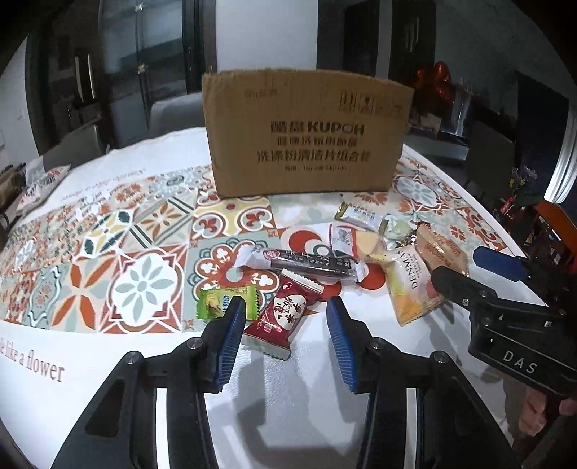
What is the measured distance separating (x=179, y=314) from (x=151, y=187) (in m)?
0.243

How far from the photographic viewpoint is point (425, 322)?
148 mm

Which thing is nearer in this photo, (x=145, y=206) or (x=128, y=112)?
(x=145, y=206)

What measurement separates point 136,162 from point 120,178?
0.234ft

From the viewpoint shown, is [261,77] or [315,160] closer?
[261,77]

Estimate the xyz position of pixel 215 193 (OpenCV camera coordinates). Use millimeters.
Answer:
(-92, -68, 275)

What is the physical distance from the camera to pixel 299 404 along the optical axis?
4.45 inches

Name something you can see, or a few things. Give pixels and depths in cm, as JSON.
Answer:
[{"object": "patterned tile cloth", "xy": [144, 231], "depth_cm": 22.4}, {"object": "white table", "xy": [307, 379], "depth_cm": 12.5}, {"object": "red heart-print snack packet", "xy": [280, 319], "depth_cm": 13.7}]

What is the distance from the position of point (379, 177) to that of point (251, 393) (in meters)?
0.274

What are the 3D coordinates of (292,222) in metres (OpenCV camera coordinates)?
(0.007, -0.024, 0.233)

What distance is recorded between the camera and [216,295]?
0.501 feet

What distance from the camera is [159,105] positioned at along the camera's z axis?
1.663 ft

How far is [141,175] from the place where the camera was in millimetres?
336

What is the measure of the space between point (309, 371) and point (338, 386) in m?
0.022

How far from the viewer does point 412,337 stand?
0.140 meters

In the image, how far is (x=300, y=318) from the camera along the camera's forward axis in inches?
6.05

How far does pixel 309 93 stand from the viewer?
0.582 feet

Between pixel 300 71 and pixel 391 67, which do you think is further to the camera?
pixel 391 67
